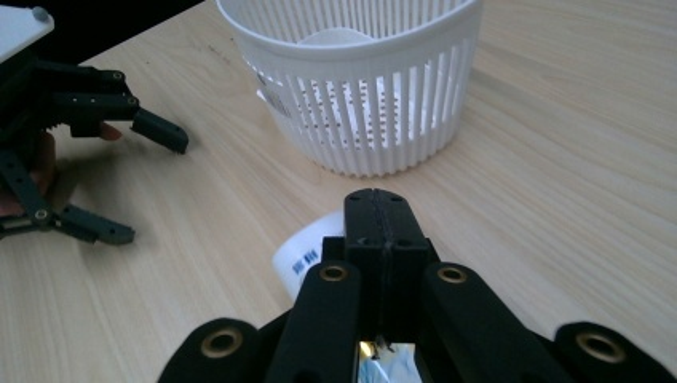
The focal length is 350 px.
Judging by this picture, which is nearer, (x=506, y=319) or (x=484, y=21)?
(x=506, y=319)

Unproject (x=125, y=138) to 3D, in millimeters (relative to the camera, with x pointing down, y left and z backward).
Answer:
(-47, 189, -306)

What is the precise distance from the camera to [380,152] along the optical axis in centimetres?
20.9

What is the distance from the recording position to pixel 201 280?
21.2 cm

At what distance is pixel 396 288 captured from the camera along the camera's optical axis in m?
0.076

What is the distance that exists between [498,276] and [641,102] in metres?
0.167

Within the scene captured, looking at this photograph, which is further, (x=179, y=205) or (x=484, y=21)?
(x=484, y=21)

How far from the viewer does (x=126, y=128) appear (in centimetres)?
31.3

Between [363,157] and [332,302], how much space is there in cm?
15.7

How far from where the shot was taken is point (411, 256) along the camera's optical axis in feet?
0.245

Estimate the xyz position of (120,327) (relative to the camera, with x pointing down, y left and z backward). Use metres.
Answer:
(0.080, 0.128, -0.202)

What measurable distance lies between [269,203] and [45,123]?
0.503ft

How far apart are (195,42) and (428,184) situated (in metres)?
0.314

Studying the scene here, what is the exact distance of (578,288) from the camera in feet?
0.570

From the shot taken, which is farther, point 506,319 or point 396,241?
point 396,241

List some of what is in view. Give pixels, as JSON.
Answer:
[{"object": "basket", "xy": [360, 88]}]

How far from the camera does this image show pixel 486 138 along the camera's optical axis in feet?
0.780

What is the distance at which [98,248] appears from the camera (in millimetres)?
239
